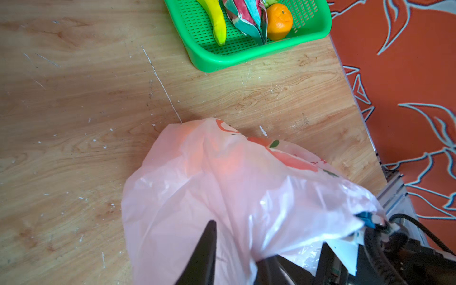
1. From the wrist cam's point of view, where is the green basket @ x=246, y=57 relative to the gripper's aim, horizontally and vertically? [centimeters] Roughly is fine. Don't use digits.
Three centimetres to the right, eight centimetres up
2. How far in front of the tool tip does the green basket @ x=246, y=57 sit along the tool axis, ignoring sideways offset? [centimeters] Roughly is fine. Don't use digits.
Twenty-four centimetres
